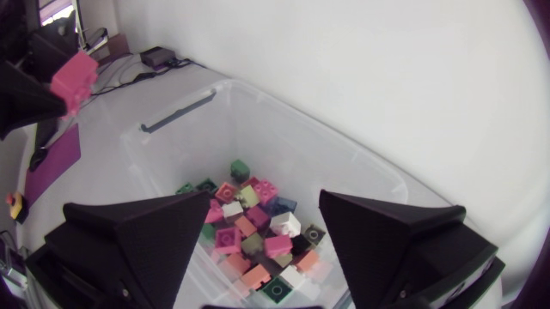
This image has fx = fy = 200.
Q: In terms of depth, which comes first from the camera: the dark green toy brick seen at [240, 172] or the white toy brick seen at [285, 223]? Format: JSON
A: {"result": "white toy brick"}
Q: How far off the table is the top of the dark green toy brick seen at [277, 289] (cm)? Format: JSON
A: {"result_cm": 2.8}
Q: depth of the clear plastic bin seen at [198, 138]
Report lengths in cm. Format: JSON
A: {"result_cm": 28.7}
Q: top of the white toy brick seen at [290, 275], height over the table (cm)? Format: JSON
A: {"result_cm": 3.7}
